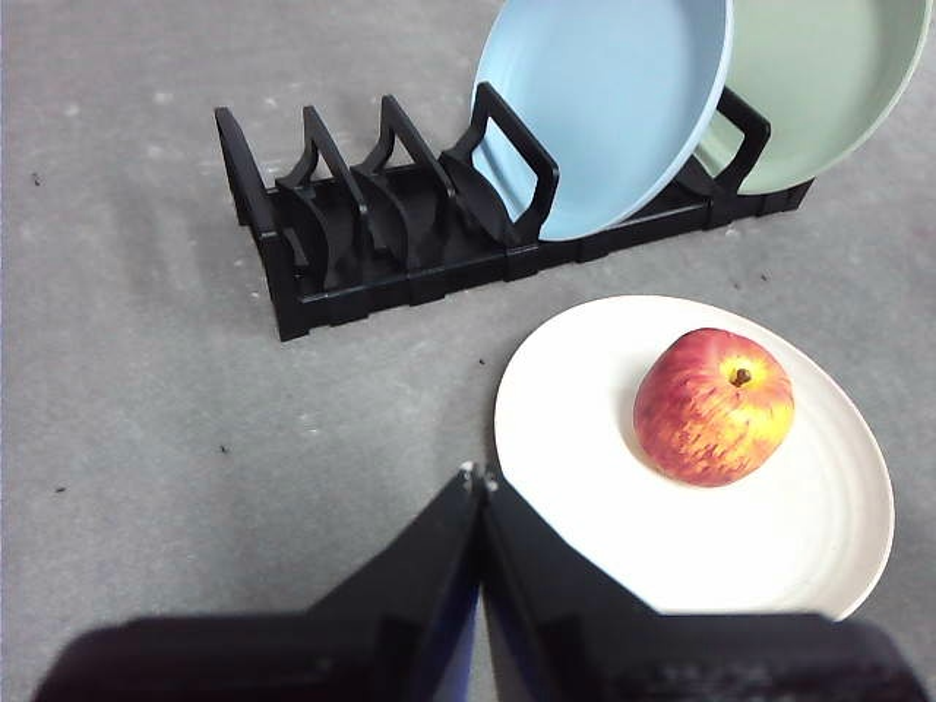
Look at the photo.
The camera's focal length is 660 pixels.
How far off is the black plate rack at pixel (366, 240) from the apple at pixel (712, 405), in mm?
203 millimeters.
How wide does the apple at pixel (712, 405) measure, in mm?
68 millimeters.
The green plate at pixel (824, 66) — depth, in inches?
17.8 inches.
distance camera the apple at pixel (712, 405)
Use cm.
30.7 centimeters.
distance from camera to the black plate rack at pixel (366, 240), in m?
0.373 meters.
